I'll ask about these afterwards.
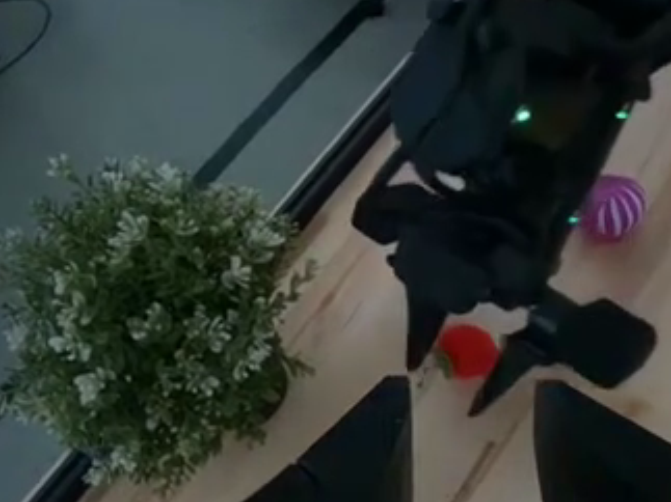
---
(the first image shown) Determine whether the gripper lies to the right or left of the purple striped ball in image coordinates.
Left.
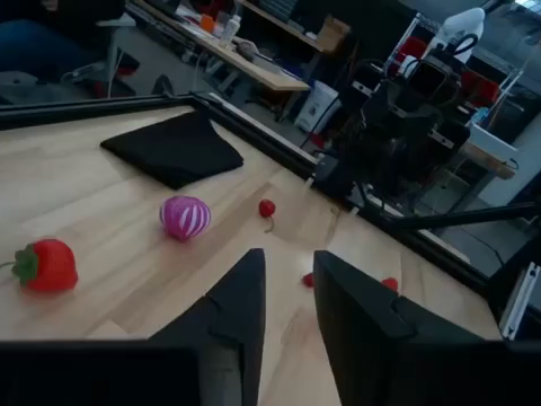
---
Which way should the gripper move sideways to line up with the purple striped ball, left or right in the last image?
Left.
